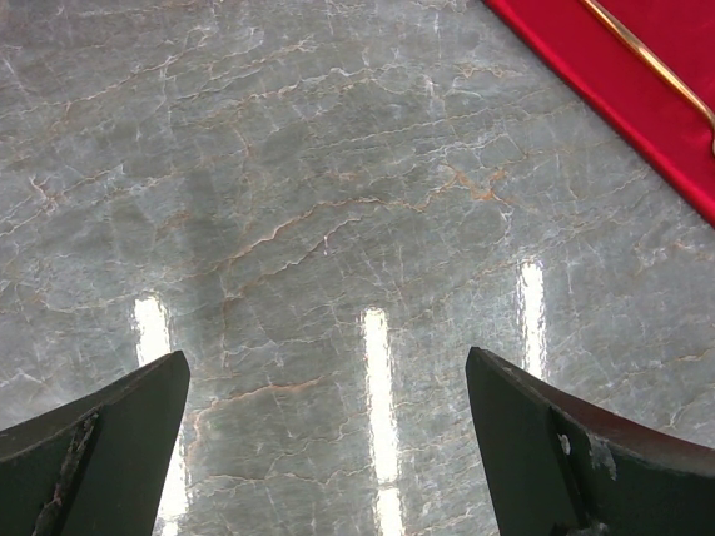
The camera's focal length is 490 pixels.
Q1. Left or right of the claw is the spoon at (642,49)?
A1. right

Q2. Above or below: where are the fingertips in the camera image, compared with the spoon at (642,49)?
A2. below

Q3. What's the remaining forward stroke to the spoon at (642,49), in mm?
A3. 283

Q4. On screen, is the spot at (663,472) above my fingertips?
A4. no

